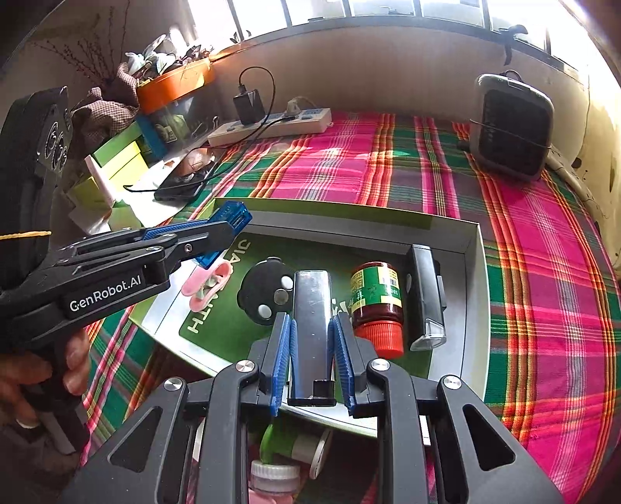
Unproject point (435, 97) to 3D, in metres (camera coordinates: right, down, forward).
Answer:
(0.247, -0.318, 0.337)

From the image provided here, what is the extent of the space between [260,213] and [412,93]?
404 mm

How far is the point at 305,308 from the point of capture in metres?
0.122

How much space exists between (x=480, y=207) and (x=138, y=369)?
37.0cm

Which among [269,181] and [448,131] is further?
[448,131]

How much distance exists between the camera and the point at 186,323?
0.578 ft

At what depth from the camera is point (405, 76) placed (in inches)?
13.14

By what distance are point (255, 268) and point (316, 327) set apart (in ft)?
0.206

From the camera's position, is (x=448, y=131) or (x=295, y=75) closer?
(x=448, y=131)

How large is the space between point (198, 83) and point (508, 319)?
713 millimetres

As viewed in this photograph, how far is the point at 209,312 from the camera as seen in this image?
18.0 centimetres

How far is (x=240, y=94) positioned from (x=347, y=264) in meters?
0.413

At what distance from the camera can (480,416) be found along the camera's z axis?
1.82 inches

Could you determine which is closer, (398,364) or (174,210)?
(398,364)

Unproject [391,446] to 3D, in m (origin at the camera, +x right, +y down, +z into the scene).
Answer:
(0.020, 0.046, 0.043)

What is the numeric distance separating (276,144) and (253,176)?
0.346 feet

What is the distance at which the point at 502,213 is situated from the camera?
0.188m

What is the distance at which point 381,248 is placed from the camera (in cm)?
18.8

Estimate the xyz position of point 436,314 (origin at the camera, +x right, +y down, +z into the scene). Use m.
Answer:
(0.072, 0.031, 0.119)

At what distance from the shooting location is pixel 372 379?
0.073m

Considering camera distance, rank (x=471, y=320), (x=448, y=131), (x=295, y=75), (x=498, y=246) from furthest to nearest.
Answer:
1. (x=295, y=75)
2. (x=448, y=131)
3. (x=498, y=246)
4. (x=471, y=320)

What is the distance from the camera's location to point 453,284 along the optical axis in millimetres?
154

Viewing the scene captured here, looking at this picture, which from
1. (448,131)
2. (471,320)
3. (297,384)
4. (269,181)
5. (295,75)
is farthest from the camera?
(295,75)
